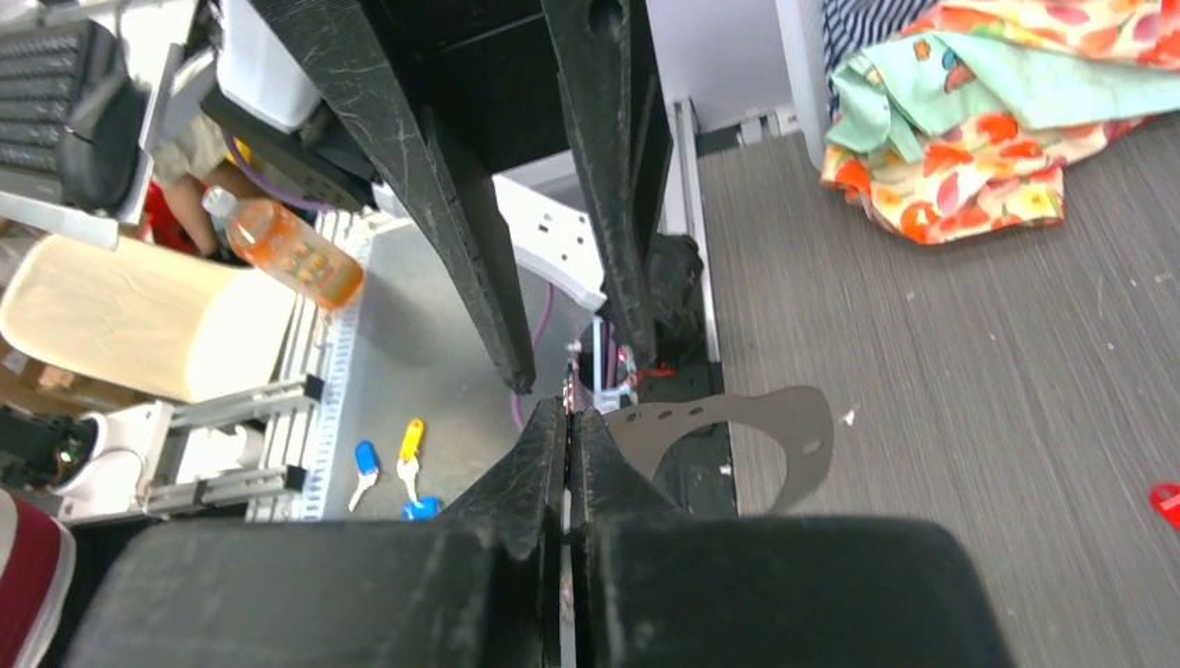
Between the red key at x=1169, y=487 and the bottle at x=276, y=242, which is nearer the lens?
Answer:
red key
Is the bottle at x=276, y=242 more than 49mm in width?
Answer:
Yes
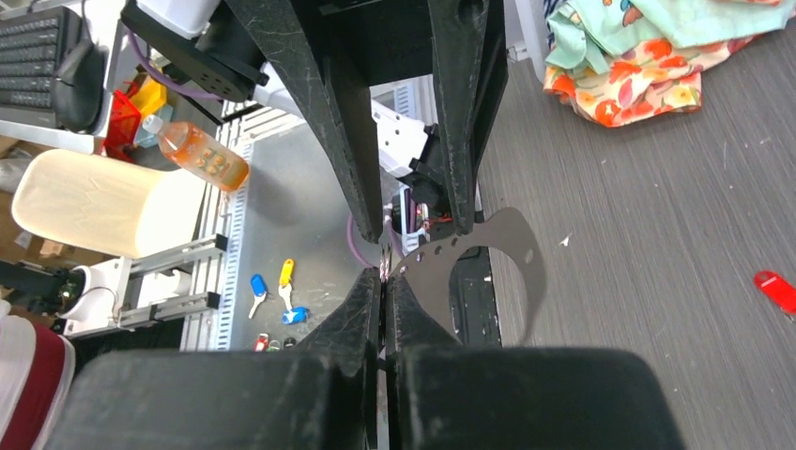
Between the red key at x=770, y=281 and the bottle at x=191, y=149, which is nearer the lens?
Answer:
red key
